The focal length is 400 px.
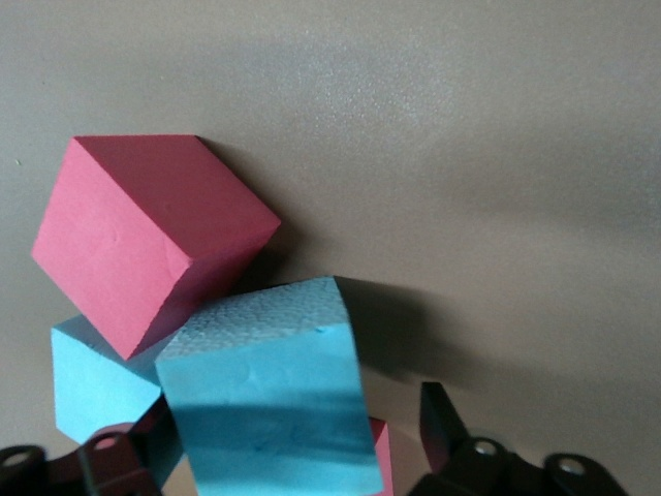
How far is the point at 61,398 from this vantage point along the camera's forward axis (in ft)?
0.594

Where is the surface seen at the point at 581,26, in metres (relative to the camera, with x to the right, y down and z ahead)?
(0.075, -0.068, 0.119)

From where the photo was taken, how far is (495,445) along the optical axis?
105 mm

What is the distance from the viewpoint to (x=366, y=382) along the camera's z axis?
18.5 cm

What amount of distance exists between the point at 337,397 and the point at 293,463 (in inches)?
1.09

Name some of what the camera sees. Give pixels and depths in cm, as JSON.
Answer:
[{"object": "light-blue foam cube", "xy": [264, 408], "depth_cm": 12.4}]

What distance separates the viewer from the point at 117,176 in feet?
0.431

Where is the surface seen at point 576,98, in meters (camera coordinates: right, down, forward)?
(0.076, -0.048, 0.125)

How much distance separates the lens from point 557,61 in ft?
0.407

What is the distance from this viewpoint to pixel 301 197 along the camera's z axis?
17.2 centimetres

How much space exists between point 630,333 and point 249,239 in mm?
141

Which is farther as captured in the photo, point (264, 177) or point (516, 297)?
point (264, 177)

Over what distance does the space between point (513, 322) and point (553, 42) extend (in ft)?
0.315

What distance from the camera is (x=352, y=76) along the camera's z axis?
14.9cm

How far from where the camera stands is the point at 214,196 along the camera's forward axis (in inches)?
6.23

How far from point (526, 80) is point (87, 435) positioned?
229mm

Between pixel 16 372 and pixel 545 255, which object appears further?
pixel 16 372

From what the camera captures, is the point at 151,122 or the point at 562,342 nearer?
the point at 562,342
